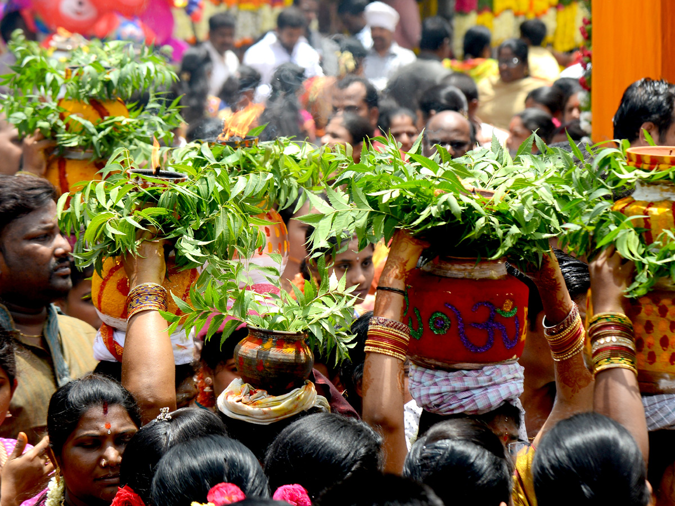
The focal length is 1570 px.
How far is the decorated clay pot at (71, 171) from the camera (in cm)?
828.9
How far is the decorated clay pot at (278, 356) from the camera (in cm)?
507.4
